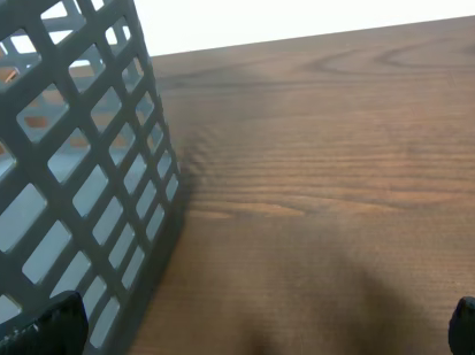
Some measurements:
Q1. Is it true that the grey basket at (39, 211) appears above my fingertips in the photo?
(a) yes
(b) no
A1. (a)

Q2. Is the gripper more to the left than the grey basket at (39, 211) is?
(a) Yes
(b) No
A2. (b)

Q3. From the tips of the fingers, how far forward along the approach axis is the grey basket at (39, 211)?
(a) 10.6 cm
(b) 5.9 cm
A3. (b)

